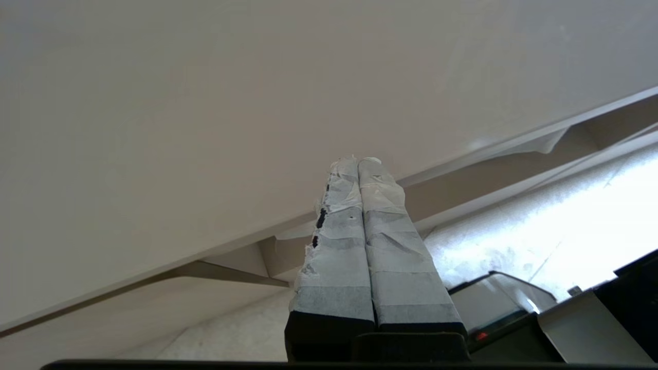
Based on this photo, what's the distance between the spot at pixel <531, 231> and the spot at pixel <631, 206>? (in cm) A rough figure will do. Reply in plain English.
Estimated: 33 cm.

How far from the camera would you say the spot at pixel <531, 231> is? (in cm) A rough figure will do. Reply in plain English.
The spot at pixel <531, 231> sits about 98 cm away.

What depth would a depth sensor at the camera report for the spot at pixel <631, 210>? (in cm) A rough figure will do. Reply in plain English.
Close to 100 cm.

Determine the distance from the spot at pixel <634, 185> to the spot at pixel <590, 215>. (in cm) A rough figure will do. Reply in plain English.
19 cm

What's the depth of the spot at pixel <543, 221> in this frame? (in cm) A rough figure will do. Reply in plain English.
Approximately 99 cm.

How much distance separates the camera from the spot at pixel <634, 185>? (in cm) A rough figure will do. Reply in plain English.
Maybe 103 cm.

Estimate the camera's range to the spot at pixel <631, 206>. (in cm) A rough figure will do. Reply in plain English.
Roughly 101 cm from the viewpoint.

What's the as-the-crow-flies distance from the spot at pixel <543, 221> to the spot at pixel <621, 200>? (in cm) A rough figure will do. Reply in plain English.
Somewhere around 26 cm.

